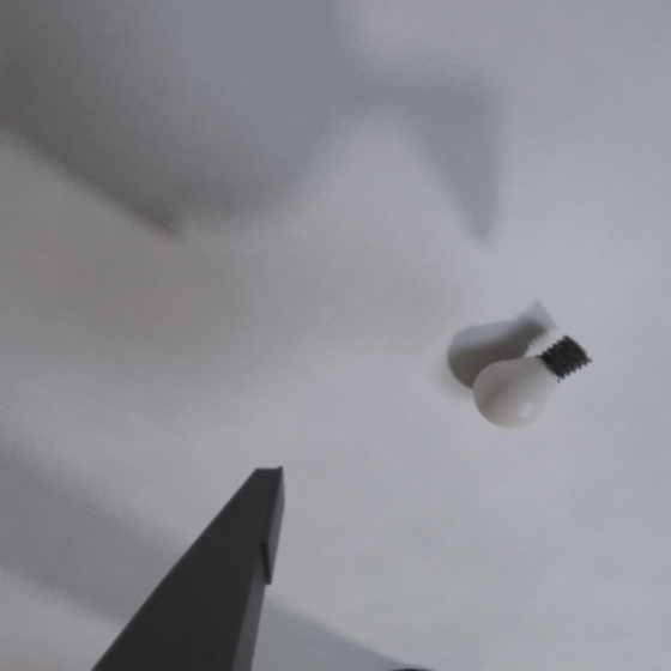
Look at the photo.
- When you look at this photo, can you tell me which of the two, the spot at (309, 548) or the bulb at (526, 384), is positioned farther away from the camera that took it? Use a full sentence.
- Of the spot at (309, 548) and the bulb at (526, 384), the more distant from the viewpoint is the spot at (309, 548).
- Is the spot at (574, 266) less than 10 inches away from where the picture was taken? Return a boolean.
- True
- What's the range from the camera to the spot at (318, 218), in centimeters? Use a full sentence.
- The camera sees the spot at (318, 218) at a depth of 13.1 centimeters.
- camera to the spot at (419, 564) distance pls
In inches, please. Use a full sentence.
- In this image, the depth of the spot at (419, 564) is roughly 8.2 inches.
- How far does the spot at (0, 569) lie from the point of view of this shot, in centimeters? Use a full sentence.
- The z-distance from the camera to the spot at (0, 569) is 22.0 centimeters.
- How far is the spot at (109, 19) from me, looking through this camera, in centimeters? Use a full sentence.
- Looking through the camera, the spot at (109, 19) is about 10.9 centimeters away.
